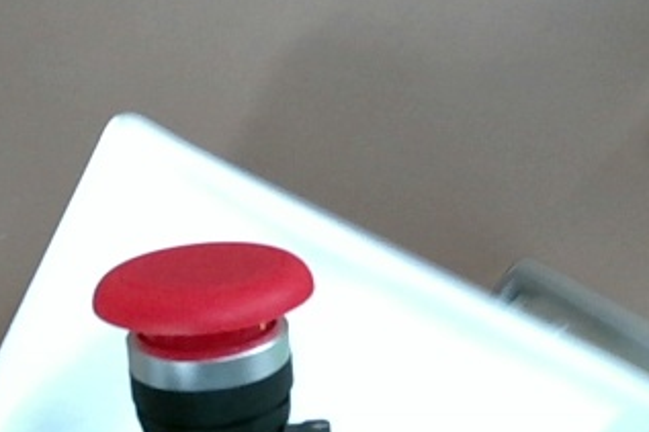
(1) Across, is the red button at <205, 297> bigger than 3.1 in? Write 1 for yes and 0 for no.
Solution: 0
